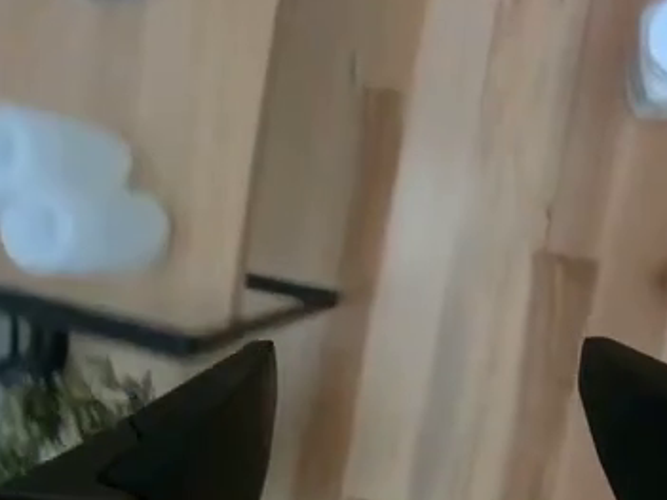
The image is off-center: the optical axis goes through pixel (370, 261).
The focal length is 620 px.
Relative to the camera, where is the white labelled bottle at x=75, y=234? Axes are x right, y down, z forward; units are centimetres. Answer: -10.2, -0.9, 21.0
